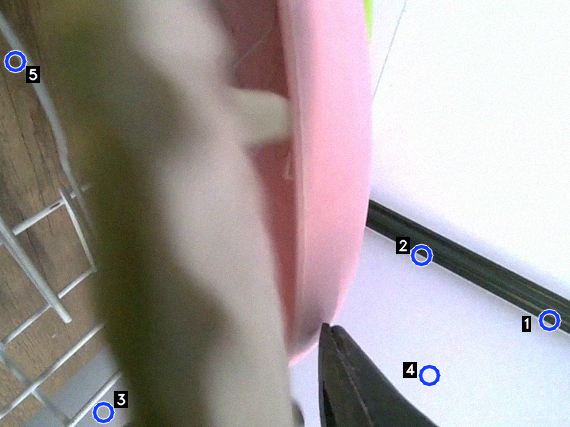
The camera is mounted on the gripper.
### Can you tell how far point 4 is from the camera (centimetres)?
42.9 cm

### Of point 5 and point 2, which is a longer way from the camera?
point 2

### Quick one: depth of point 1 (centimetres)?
50.8 cm

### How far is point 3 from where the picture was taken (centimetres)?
34.1 cm

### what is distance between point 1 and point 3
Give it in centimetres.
55.4 cm

